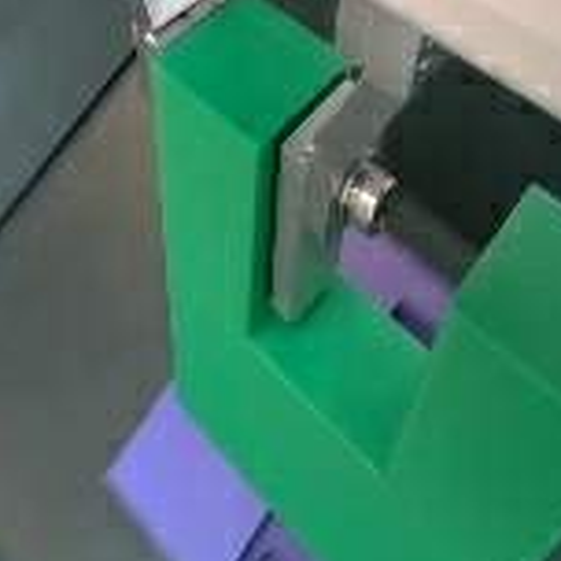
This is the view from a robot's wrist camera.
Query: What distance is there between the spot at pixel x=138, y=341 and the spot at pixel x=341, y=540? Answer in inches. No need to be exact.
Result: 13
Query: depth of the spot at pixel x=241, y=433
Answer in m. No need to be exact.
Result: 0.18
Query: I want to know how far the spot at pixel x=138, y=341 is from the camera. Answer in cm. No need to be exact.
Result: 47
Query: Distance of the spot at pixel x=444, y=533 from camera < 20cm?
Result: Yes.
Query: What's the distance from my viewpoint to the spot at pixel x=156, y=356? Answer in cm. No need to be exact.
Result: 47
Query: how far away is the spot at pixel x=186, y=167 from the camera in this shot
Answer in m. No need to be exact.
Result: 0.13
